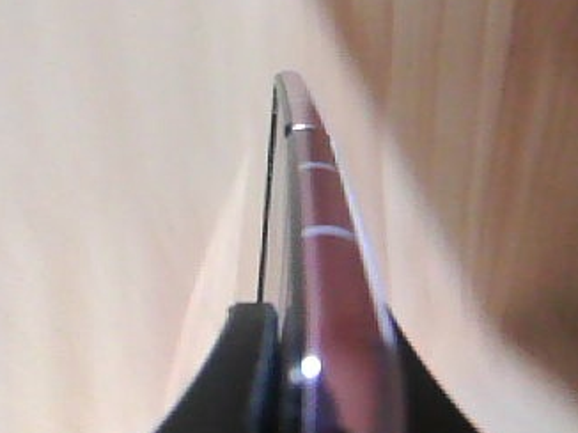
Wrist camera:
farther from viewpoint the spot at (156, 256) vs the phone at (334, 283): the spot at (156, 256)
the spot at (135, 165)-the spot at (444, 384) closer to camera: the spot at (135, 165)
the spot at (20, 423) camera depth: 23.7 centimetres
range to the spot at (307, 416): 8.0 centimetres
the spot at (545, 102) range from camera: 29.4 centimetres
